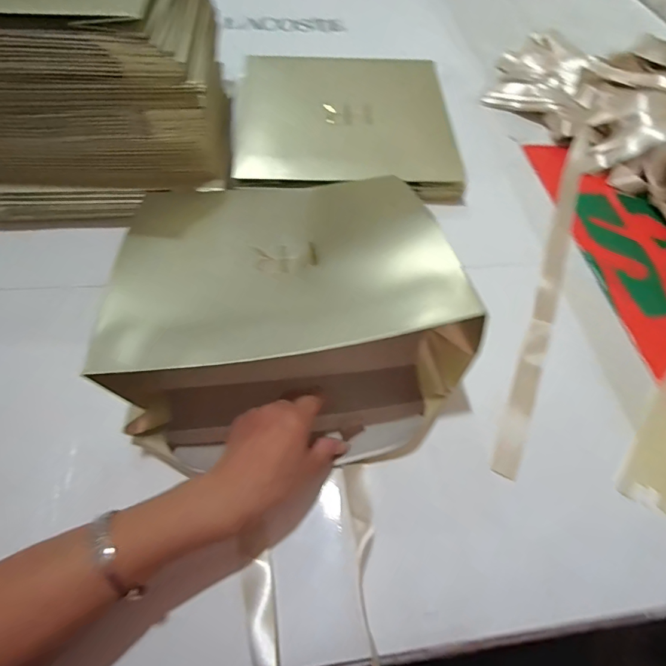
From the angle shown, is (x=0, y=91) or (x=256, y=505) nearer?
(x=256, y=505)

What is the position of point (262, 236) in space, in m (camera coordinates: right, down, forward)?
(-0.075, -0.102, 0.463)

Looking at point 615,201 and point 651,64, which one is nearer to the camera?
point 615,201

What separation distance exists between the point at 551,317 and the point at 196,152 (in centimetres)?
45.9

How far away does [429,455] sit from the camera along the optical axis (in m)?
0.41

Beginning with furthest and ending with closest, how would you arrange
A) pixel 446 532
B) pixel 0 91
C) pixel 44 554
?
pixel 0 91 > pixel 446 532 > pixel 44 554

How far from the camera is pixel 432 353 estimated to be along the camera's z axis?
0.40 meters

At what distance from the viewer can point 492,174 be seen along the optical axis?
0.64 meters

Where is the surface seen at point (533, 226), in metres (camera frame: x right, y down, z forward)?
(0.266, -0.142, 0.584)

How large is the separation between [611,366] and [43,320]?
2.037 ft

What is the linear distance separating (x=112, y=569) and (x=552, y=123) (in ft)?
2.60

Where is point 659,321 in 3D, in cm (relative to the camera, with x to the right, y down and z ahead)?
(38.0, -1.3, 51.3)

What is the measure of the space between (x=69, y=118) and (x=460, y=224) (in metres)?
0.47

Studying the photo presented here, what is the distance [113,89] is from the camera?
464 mm

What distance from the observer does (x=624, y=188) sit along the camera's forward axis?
0.63 m

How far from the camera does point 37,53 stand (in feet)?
1.39

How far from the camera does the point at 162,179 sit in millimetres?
547

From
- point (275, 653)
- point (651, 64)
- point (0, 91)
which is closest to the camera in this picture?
point (275, 653)

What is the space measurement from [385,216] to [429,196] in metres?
0.17

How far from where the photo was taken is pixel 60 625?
0.27m

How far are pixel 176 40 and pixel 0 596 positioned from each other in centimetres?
49.9

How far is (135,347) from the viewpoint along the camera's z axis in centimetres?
33.3
